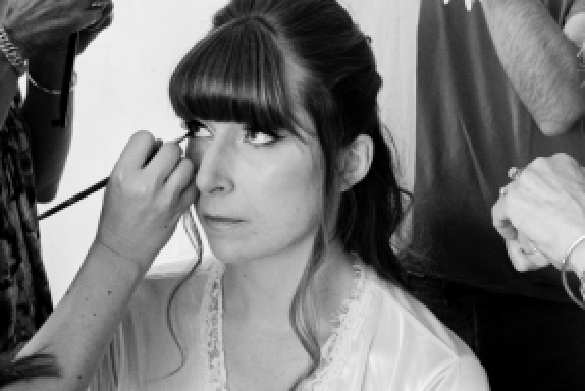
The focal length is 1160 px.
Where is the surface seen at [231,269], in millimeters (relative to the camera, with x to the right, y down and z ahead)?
(-89, 108, 1713)

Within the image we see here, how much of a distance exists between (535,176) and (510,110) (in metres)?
0.68

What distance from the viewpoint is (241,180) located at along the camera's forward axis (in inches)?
63.0

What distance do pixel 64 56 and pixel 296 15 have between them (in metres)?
0.36

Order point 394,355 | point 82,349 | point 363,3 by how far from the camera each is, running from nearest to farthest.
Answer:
point 82,349 < point 394,355 < point 363,3

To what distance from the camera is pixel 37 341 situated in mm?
1185

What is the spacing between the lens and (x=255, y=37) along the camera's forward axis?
1639 mm

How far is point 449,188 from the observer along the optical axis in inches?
73.3

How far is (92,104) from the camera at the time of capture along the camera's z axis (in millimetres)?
3854

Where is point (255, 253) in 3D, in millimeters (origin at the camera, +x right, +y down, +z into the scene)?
(-51, 80, 1620)

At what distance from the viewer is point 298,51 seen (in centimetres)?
163

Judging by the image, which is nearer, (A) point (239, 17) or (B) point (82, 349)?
(B) point (82, 349)

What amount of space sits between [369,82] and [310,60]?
0.11 m

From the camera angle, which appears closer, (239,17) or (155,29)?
(239,17)

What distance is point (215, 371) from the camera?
5.35 ft

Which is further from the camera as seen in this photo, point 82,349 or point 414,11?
point 414,11

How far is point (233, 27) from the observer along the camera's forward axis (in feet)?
5.45

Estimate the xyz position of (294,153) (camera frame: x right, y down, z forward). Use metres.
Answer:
(0.00, -0.06, 1.62)

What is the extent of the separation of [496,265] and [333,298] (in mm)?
322

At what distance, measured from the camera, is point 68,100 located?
5.90 ft

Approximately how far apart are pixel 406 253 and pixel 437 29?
0.38 m

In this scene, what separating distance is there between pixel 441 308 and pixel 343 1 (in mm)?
525

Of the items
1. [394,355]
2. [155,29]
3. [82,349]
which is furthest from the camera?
[155,29]
